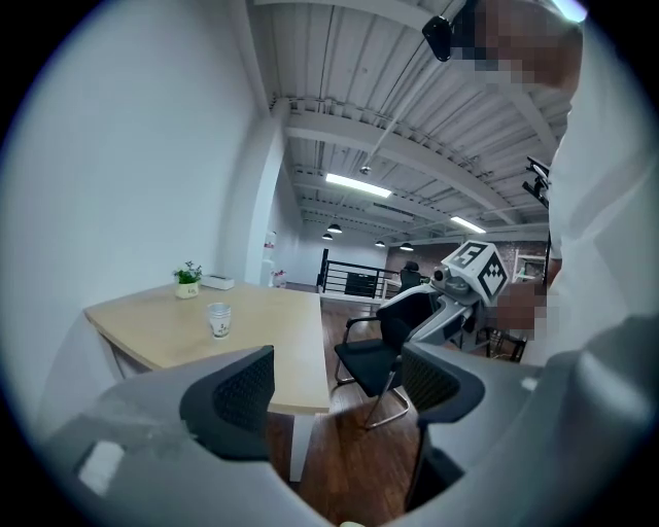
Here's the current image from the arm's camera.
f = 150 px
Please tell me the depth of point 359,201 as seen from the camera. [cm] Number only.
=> 421.2
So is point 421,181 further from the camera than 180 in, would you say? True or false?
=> False
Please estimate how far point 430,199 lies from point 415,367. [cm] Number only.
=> 426.5
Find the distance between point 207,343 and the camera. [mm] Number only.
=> 376
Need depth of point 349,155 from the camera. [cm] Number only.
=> 247.3
